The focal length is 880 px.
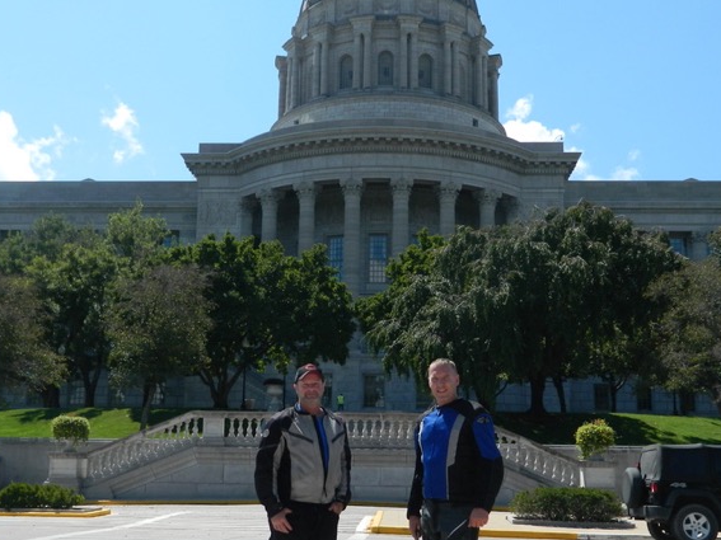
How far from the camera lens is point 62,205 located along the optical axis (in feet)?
224

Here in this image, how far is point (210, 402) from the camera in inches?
2171

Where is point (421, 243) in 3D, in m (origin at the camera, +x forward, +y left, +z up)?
(47.53, -3.28, 1.43)

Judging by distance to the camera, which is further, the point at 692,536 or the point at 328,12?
the point at 328,12

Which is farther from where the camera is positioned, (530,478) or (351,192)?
(351,192)

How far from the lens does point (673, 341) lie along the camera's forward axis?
3402 cm

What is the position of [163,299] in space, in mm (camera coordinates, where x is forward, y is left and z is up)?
(36078, 8082, -1204)

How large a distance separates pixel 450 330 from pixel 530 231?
19.6 feet

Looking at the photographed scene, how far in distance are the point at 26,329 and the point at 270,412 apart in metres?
9.92

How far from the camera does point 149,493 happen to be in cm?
2627

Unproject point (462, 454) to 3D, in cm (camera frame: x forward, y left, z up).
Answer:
(624, -73, -132)

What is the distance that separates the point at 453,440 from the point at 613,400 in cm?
5310

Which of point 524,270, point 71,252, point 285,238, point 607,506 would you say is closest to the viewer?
point 607,506

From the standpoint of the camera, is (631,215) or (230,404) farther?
(631,215)

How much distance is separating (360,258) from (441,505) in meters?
50.3

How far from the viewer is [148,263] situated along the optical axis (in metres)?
43.0

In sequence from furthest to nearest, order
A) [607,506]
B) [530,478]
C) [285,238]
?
[285,238] → [530,478] → [607,506]

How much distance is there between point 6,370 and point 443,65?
4697cm

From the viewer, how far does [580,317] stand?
34.7 m

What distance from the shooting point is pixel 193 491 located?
86.1 ft

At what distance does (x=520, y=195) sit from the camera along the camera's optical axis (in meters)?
60.3

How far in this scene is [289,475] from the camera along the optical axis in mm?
6453

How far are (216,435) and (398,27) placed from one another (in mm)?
49574
